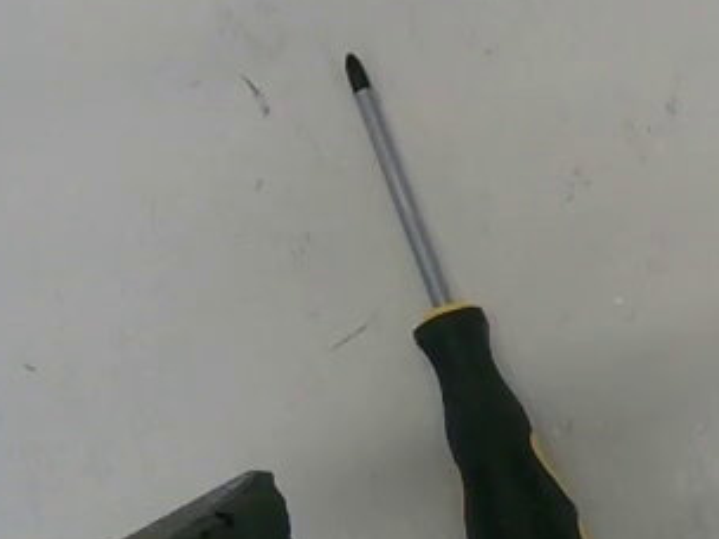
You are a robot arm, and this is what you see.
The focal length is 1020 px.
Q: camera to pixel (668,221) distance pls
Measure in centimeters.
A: 24.2 centimeters
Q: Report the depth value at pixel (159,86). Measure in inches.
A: 11.3 inches
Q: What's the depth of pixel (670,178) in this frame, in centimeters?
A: 24.4 centimeters
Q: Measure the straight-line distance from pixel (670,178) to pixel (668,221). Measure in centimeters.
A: 1.1 centimeters
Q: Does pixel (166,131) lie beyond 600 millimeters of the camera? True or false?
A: false
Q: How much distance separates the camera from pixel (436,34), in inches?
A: 10.7 inches
